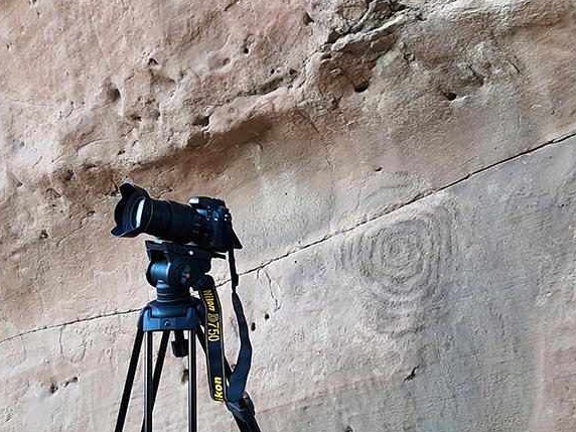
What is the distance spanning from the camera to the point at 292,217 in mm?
1417

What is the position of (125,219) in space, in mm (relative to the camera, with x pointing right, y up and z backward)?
(-243, -5, -984)

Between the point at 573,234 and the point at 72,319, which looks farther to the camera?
the point at 72,319

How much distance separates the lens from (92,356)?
1.65 m

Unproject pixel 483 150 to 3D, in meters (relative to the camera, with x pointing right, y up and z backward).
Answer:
(0.35, 0.12, -1.18)

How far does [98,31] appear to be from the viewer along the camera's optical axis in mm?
1608

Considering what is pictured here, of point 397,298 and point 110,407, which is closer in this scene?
point 397,298

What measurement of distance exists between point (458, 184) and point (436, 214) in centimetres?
7

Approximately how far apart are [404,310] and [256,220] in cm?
42

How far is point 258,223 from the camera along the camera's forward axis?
147cm

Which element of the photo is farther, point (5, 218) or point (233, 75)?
point (5, 218)

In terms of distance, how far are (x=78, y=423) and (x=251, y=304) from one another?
582mm

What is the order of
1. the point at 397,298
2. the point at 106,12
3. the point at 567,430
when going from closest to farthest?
the point at 567,430 → the point at 397,298 → the point at 106,12

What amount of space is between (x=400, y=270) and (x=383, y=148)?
0.25 metres

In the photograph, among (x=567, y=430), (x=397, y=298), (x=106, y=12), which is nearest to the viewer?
(x=567, y=430)

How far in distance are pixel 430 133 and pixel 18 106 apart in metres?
1.12

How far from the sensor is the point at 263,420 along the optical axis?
1.34 meters

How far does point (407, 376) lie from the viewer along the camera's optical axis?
1185 millimetres

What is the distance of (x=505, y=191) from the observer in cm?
114

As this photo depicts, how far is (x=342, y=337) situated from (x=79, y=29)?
1.01 metres

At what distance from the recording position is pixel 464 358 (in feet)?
3.72

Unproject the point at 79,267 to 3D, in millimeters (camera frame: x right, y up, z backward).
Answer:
(-549, -135, -1732)

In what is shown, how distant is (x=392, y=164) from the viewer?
128cm
